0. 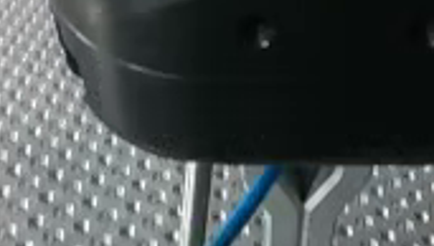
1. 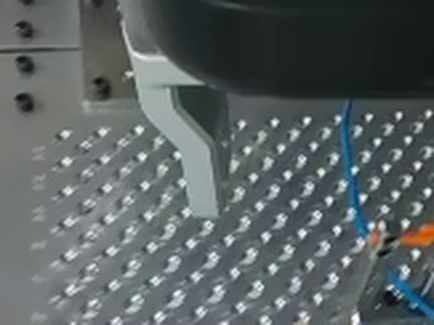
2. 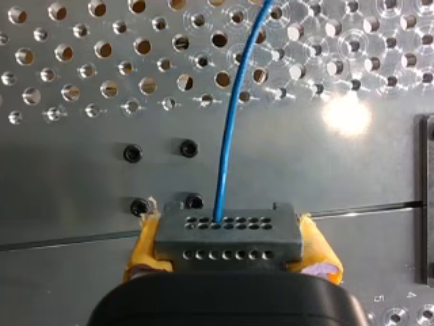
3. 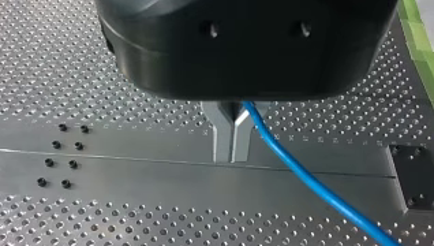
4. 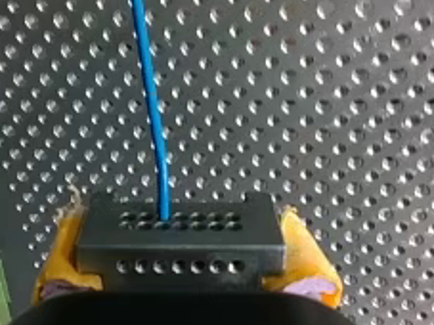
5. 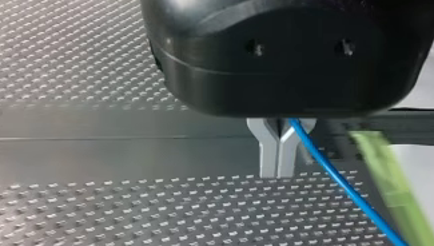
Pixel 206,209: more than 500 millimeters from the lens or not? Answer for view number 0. no
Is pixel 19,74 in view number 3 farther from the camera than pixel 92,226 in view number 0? yes
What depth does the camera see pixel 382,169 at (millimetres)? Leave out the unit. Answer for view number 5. 588
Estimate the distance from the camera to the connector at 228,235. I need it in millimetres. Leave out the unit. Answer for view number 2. 113
